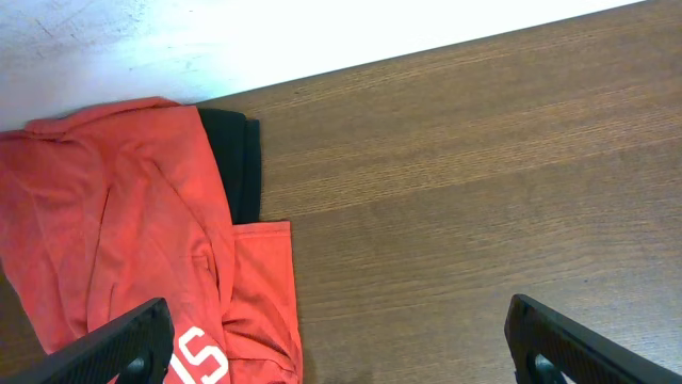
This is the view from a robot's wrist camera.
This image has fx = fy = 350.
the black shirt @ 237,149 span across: 4 centimeters
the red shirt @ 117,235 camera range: 34 centimeters
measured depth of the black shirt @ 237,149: 36 centimeters
